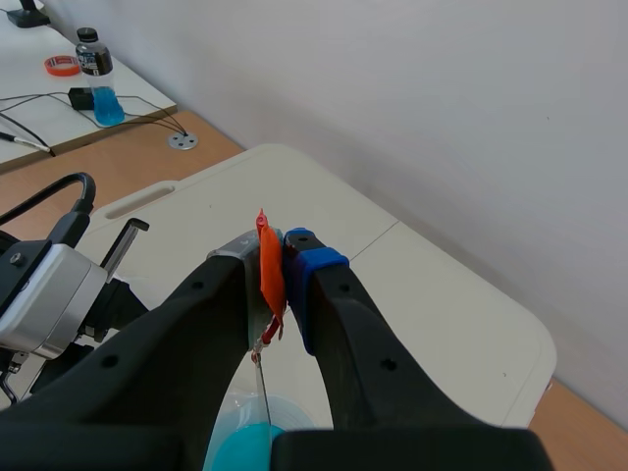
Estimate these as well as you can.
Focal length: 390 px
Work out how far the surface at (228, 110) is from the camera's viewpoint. about 976 millimetres
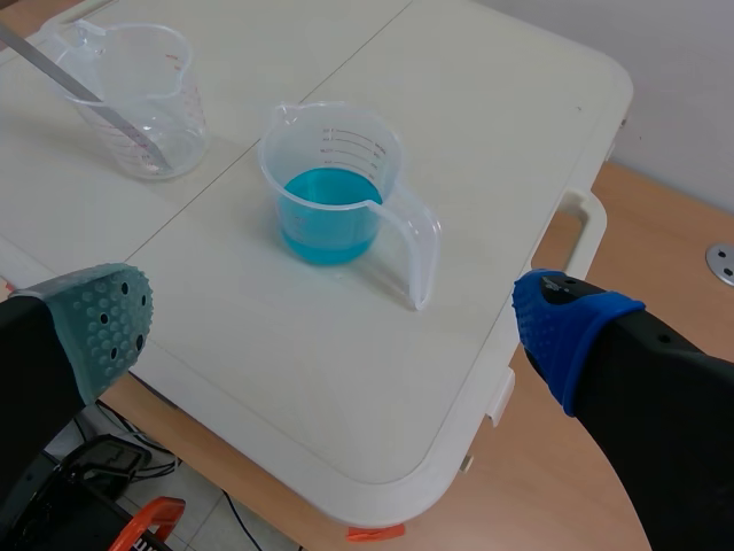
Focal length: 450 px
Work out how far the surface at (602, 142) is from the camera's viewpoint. about 450 millimetres
